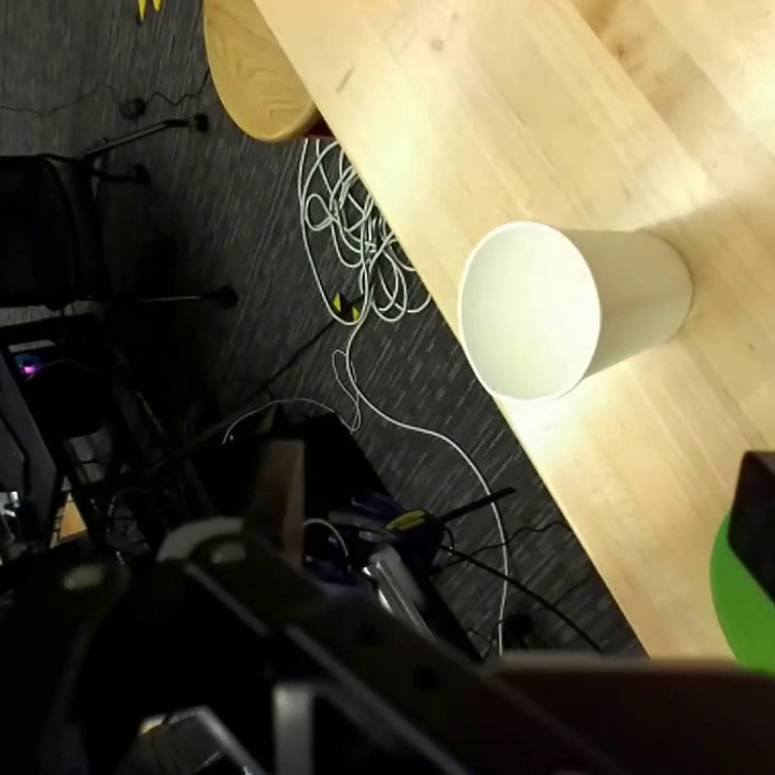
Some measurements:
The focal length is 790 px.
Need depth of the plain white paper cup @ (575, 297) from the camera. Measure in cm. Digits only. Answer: 34.1
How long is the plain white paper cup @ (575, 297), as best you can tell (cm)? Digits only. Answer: 10.4
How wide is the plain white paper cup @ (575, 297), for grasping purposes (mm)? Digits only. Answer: 73
